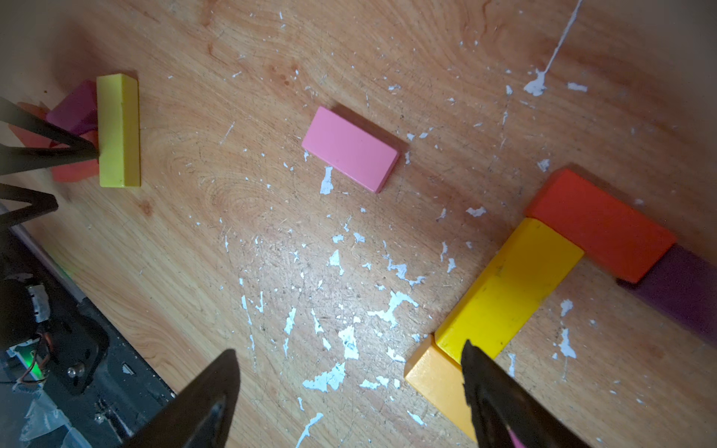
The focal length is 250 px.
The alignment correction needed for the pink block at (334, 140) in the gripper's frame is 0.5 inches left and 2.2 inches up.
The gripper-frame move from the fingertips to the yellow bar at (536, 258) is 4.0 inches right, 0.3 inches up and 2.1 inches forward.
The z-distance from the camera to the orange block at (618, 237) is 5.1 inches.
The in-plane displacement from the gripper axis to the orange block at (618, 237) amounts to 5.4 inches right and 0.9 inches up.
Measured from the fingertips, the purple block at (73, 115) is 12.4 inches away.
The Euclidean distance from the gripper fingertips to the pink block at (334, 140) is 4.8 inches.
